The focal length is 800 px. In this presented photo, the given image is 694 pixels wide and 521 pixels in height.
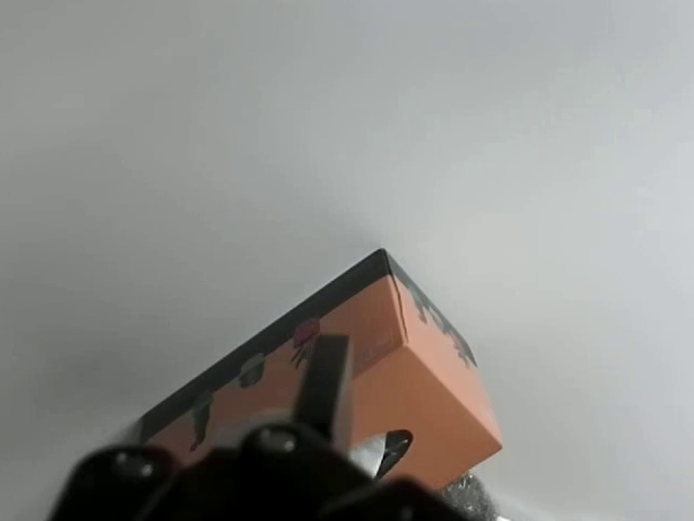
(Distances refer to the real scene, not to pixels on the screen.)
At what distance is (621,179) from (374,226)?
0.186 meters

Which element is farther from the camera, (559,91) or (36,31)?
(559,91)

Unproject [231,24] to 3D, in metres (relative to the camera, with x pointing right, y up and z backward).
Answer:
(-0.069, 0.144, -0.501)

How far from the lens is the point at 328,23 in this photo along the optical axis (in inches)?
19.91

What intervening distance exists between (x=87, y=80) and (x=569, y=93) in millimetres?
312

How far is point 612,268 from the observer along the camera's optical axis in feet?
2.028

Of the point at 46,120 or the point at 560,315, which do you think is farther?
the point at 560,315

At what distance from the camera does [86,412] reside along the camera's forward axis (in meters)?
0.637

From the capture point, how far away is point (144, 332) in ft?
1.985

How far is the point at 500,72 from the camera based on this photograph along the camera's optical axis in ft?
1.741

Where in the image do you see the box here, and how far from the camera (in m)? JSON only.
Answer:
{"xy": [439, 405], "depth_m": 0.505}

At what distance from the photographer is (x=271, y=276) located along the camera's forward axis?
592mm

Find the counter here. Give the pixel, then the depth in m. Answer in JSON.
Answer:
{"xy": [44, 98], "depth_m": 0.513}

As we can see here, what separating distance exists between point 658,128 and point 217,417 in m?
0.374

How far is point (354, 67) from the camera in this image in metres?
0.520

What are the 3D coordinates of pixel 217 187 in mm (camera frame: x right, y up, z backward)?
(-86, 49, -553)

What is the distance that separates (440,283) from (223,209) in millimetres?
172

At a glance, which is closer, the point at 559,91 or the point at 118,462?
the point at 118,462

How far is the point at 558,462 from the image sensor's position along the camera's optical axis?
0.720 m
